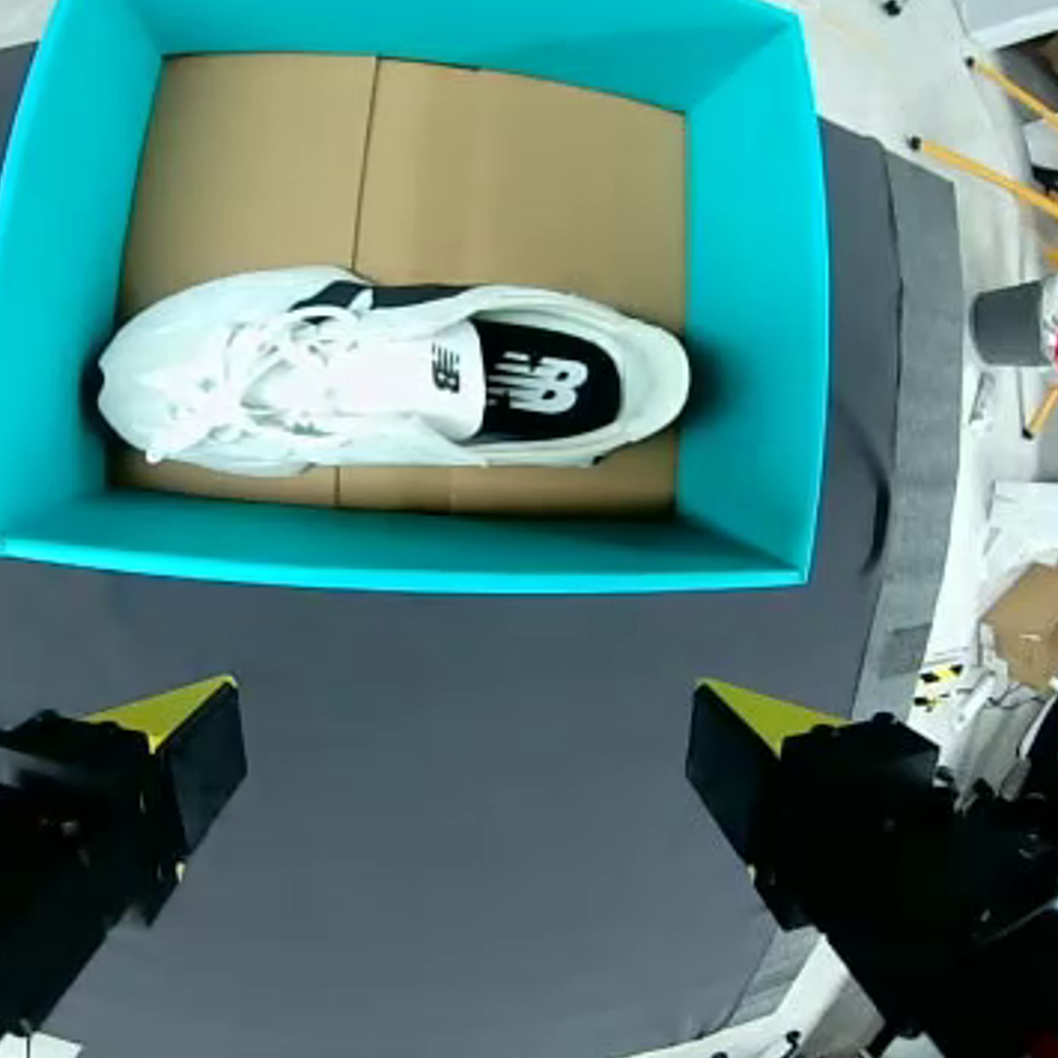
### Width across the shoe at (275,371), please. Report lengths in millimetres. Tell me briefly.
The shoe at (275,371) measures 79 millimeters across.

### the black insole vs the tongue, which is further away
Use a full sentence.
Of the pair the black insole and the tongue, the one farther out is the black insole.

### Need depth of the shoe at (275,371) from the camera. Report lengths in millimetres. Use a full sentence.
The shoe at (275,371) lies at roughly 266 millimeters from the camera.

